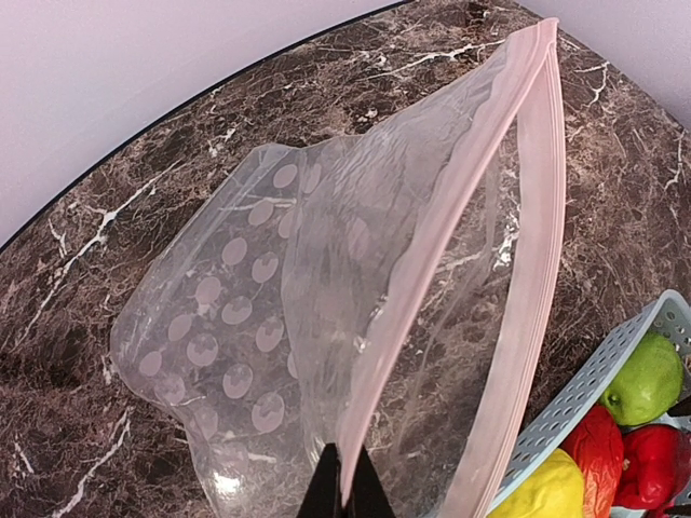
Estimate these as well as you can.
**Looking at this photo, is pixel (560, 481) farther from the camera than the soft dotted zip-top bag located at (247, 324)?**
no

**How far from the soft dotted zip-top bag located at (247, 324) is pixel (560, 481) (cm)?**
roughly 25 centimetres

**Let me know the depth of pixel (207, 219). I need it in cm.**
roughly 33 centimetres

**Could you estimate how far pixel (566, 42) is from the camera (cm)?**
roughly 47 centimetres

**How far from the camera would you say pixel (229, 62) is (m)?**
roughly 0.43 metres

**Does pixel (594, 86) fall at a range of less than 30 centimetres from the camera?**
no

